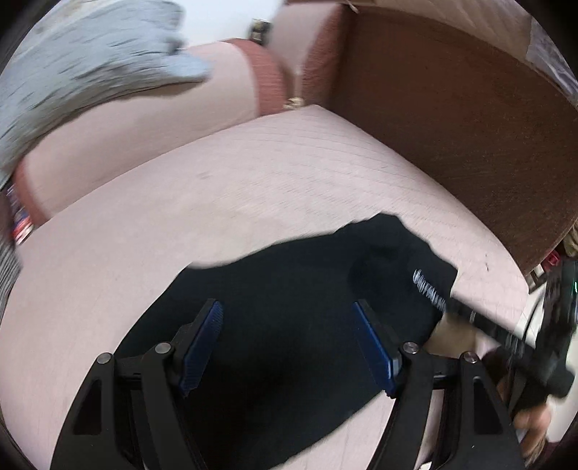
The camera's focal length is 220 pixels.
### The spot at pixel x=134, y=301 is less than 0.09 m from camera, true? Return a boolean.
false

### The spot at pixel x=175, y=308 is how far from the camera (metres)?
0.209

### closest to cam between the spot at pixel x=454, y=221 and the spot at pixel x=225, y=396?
spot at pixel x=225, y=396

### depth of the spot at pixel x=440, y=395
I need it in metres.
0.153

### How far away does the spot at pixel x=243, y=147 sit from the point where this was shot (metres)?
0.418

